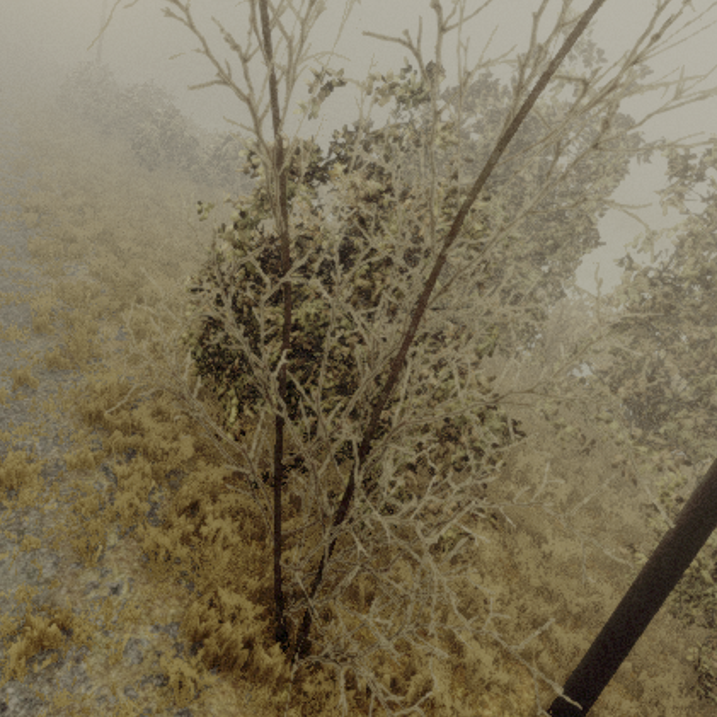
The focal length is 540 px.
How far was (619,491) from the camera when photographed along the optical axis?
11.2 metres

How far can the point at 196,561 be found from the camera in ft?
21.3

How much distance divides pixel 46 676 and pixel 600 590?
22.0 ft

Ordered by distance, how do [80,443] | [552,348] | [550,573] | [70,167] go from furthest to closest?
1. [70,167]
2. [552,348]
3. [550,573]
4. [80,443]

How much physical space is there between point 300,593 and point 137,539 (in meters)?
2.14

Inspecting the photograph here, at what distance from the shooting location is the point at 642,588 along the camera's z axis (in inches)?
225

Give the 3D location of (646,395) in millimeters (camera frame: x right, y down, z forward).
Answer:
(4736, 545, 9649)

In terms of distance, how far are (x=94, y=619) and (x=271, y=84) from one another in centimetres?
569

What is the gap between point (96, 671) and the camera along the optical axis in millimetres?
5492

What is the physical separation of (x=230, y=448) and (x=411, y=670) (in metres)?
3.76

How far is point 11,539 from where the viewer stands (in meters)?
6.36

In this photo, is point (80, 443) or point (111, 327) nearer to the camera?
point (80, 443)

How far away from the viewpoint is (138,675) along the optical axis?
559 cm

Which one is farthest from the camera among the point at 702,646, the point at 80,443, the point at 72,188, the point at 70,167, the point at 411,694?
the point at 70,167

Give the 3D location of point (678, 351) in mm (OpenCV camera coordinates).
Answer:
(4954, -179, 9023)

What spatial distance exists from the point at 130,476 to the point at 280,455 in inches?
125

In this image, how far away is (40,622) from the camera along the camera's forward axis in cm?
534

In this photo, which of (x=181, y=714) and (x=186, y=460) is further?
(x=186, y=460)

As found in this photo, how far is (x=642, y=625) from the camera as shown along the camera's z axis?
229 inches

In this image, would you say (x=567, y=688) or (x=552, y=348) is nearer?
(x=567, y=688)

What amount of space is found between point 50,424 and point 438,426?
581 centimetres

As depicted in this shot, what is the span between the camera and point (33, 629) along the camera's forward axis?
542 centimetres
